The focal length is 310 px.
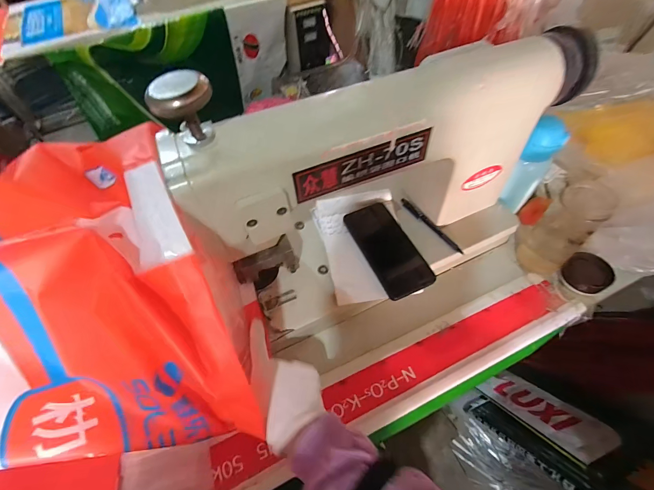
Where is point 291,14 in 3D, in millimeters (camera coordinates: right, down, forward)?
(-150, -966, 1316)

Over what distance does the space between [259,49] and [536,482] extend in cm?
177.7

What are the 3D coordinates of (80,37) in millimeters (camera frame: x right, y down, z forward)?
(-862, -725, 1099)

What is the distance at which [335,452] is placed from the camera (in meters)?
0.285

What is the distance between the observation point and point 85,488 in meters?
0.360

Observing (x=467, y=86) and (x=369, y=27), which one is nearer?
(x=467, y=86)

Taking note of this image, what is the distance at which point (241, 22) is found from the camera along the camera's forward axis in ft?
4.174

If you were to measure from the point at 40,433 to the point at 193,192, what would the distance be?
258mm

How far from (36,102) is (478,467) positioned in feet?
8.668

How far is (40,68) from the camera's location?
167.9 centimetres

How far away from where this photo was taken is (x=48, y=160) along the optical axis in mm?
329

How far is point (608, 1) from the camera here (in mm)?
652

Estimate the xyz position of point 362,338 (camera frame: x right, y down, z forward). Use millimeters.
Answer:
(54, 141, 477)

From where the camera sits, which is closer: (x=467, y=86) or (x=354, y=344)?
(x=467, y=86)

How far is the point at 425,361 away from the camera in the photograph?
0.452 metres

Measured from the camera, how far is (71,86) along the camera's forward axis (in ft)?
3.973

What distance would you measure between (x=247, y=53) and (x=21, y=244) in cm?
139.7

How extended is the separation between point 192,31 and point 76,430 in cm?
138.2

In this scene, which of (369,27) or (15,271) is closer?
(15,271)

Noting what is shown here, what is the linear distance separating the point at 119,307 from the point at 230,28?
1.364 meters

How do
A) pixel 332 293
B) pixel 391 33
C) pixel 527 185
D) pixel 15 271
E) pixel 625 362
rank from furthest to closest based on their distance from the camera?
1. pixel 391 33
2. pixel 625 362
3. pixel 527 185
4. pixel 332 293
5. pixel 15 271

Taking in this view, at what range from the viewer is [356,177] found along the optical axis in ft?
1.163

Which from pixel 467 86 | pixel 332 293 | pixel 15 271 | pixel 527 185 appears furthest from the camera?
pixel 527 185
